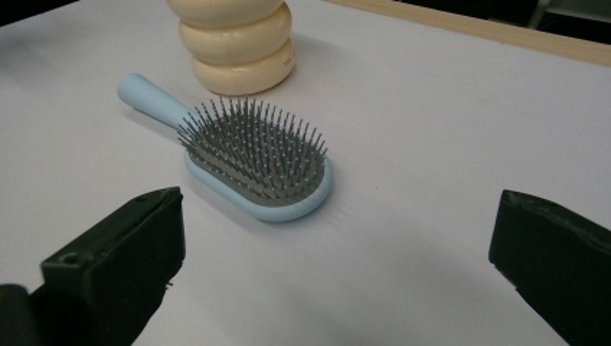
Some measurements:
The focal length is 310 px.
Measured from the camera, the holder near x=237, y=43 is 0.258m away.
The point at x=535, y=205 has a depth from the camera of 0.070m.
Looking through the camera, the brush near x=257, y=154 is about 0.213m away.
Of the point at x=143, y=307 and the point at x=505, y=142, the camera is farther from the point at x=505, y=142.
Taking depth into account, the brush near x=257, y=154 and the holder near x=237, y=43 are 0.107m apart.
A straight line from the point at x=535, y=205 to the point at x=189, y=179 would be 0.218m long.
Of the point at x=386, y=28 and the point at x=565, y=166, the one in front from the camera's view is the point at x=565, y=166.
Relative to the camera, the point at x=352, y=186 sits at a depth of 0.220m.
